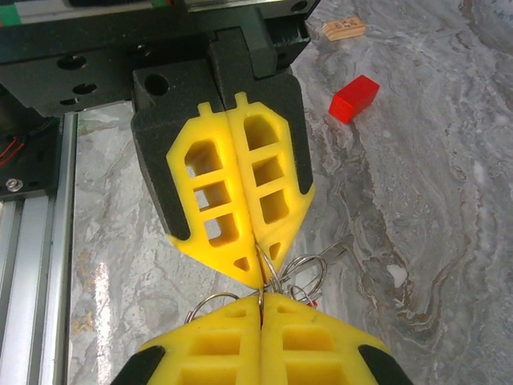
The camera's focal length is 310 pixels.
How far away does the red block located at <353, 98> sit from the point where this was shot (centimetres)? 37.6 centimetres
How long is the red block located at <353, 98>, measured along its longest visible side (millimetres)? 67 millimetres
